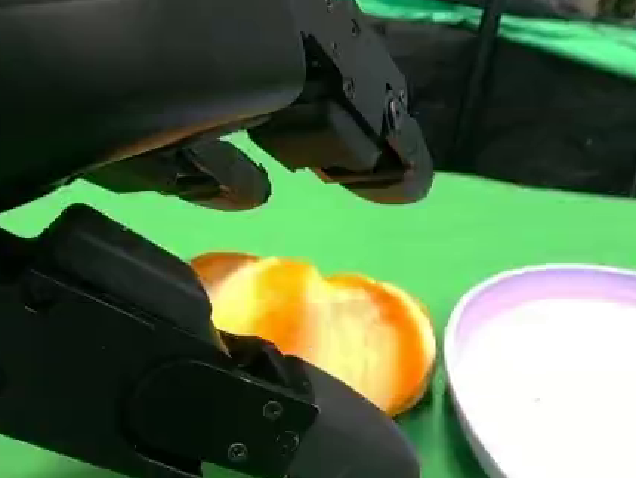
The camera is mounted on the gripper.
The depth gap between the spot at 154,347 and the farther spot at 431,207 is 30.6 centimeters.
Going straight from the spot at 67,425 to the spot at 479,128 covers 78.2 centimeters.
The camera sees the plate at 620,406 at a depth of 21.4 centimeters.
